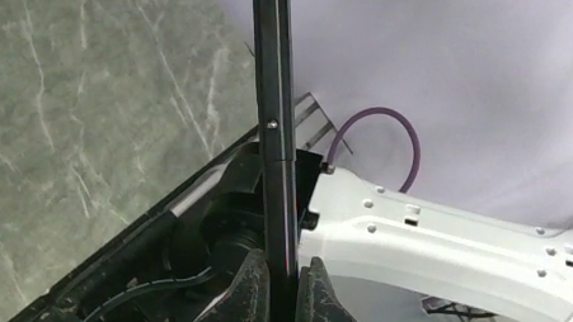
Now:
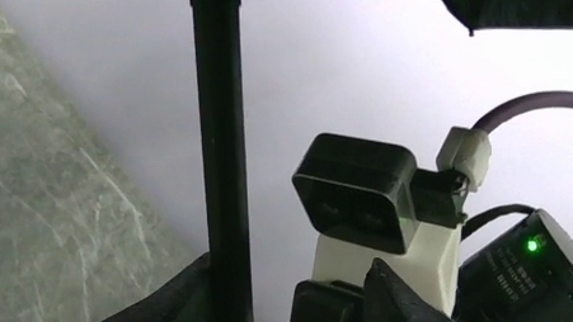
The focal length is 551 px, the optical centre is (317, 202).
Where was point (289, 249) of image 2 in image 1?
out of view
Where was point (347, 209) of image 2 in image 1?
moved
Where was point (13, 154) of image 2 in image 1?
out of view
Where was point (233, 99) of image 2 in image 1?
moved
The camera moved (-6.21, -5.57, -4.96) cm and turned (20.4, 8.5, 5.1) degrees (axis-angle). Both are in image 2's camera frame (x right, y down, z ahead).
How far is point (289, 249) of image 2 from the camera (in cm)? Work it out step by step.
Same point in image 1: out of view, so can't triangulate
Depth by eye: about 67.5 cm
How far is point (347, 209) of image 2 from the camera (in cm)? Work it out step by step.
Same point in image 1: it moved, so can't triangulate
Depth by eye: about 20.3 cm
